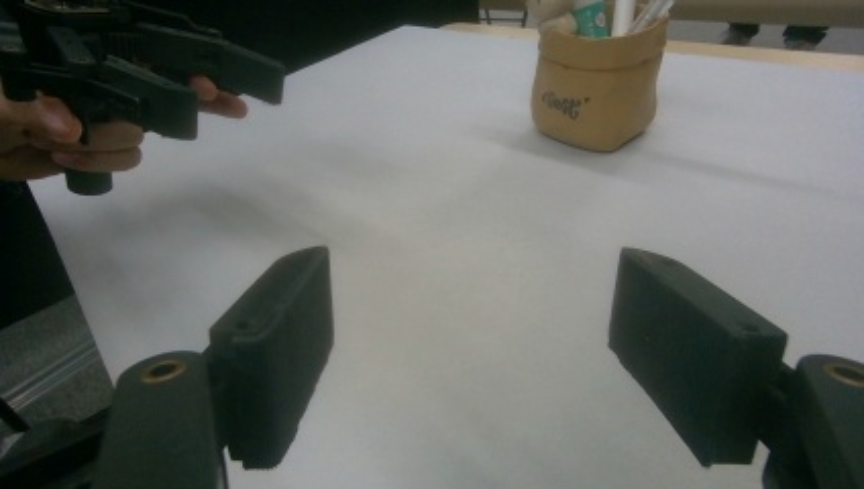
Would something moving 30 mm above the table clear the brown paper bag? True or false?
false
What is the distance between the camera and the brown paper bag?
roughly 279 mm
